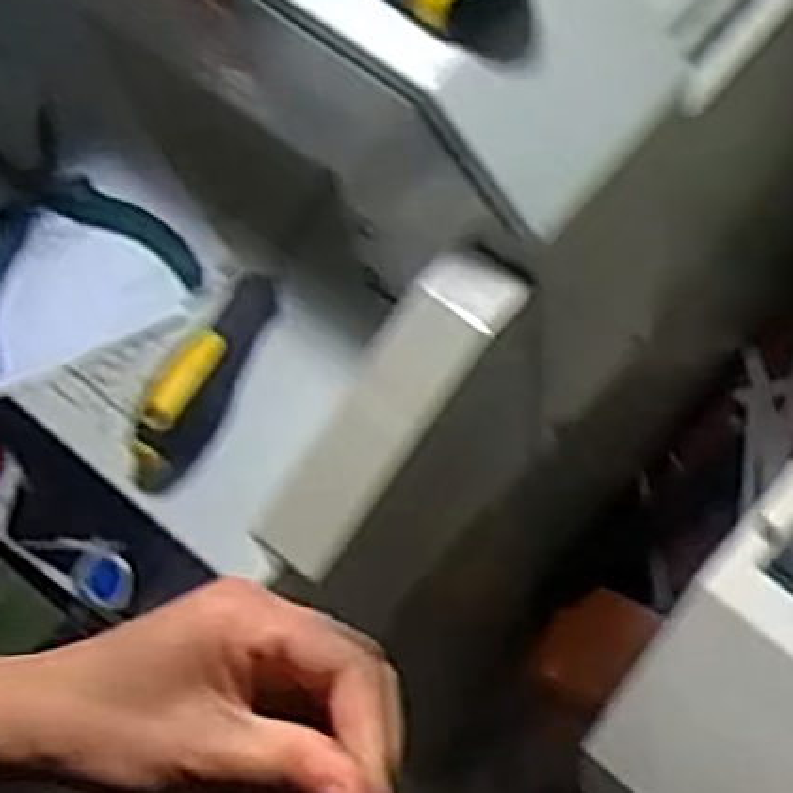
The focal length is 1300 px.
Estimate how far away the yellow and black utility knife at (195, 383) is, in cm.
61.9
